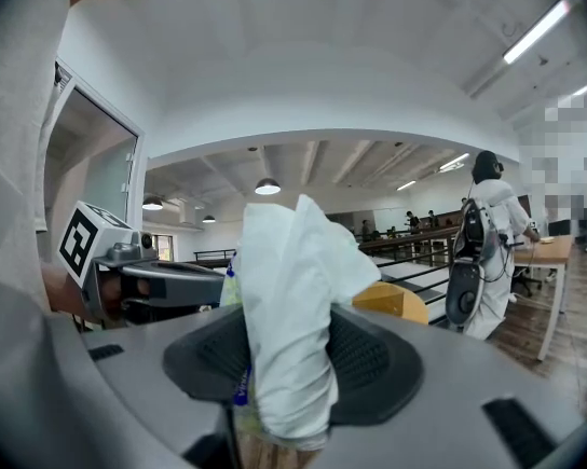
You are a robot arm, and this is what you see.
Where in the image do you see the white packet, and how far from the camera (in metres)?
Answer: x=285, y=308, 0.08 m
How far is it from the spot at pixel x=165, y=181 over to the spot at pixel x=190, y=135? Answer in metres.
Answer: About 3.32 m.
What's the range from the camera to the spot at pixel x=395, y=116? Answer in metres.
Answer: About 1.32 m.
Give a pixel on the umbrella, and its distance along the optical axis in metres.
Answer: Not in frame.
